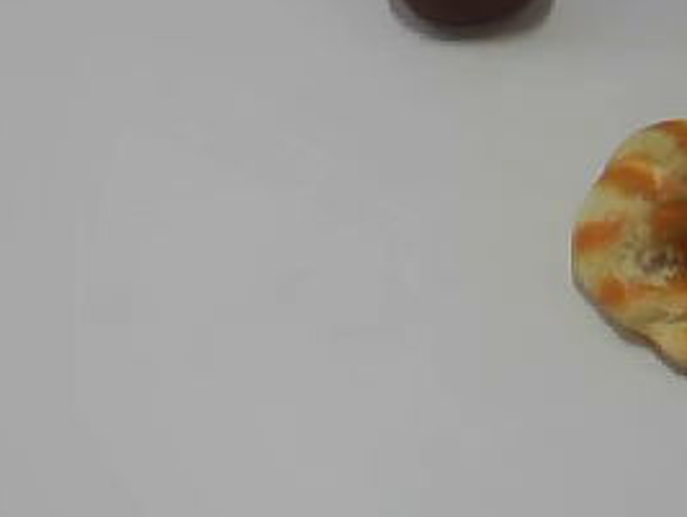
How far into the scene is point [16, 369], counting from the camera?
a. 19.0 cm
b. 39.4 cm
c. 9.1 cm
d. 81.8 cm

b

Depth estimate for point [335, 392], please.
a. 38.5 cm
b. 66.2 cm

a

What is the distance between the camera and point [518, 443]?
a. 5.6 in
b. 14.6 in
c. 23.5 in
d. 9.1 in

b

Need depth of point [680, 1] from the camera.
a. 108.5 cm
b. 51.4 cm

b

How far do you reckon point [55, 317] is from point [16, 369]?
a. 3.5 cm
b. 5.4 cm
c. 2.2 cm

c

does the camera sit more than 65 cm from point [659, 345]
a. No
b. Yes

a

